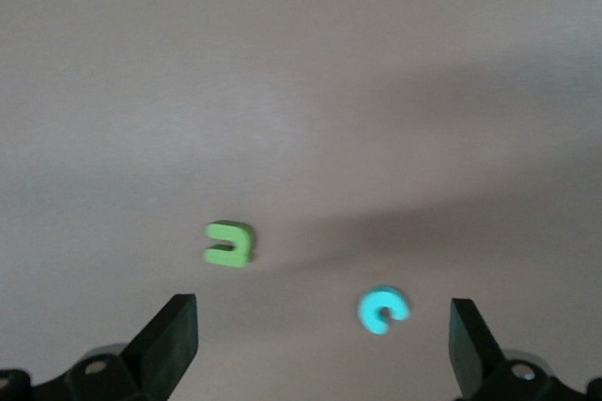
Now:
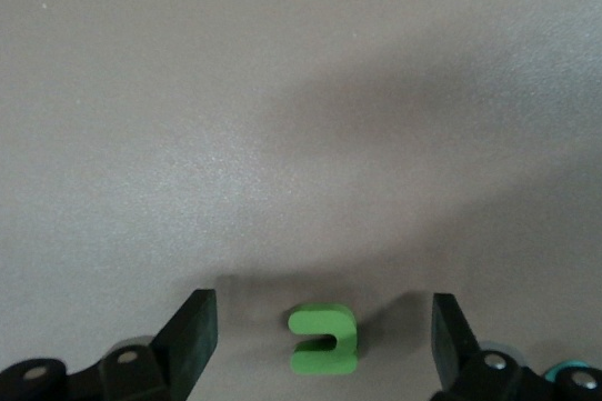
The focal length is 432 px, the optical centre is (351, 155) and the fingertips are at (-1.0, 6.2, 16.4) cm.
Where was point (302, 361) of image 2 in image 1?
[213, 255]
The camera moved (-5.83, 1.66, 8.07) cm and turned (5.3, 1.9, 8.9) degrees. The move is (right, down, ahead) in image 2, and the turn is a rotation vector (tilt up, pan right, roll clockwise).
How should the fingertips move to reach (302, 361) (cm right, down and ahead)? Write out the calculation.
Match in image 1: (213, 255)
Lens distortion: small
Without the rotation = (213, 255) rotated by (-5.3, -1.9, -8.9) degrees = (214, 322)
Parallax in x = 214 − 302 = -88 px
Pixels from centre = 214 − 351 = -137 px
Depth = (focal length × move right − pixels from centre × move ahead) / parallax = (432 × (-5.83) − (-137) × 8.07) / (-88) = (-2518.56 − (-1105.59)) / (-88) = -1412.97 / (-88) = 16.1 cm
Right of the camera = (x − centre x) × depth / focal length = (302 − 351) × 16.1 / 432 = -1.8 cm
Down from the camera = (y − centre y) × depth / focal length = (361 − 155) × 16.1 / 432 = 7.7 cm
From the fingertips = (right, down, depth) − fingertips = (-1.8, 7.7, 16.1) − (-1.0, 6.2, 16.4) = (-0.8, 1.5, -0.3) cm
Between the fingers? maybe
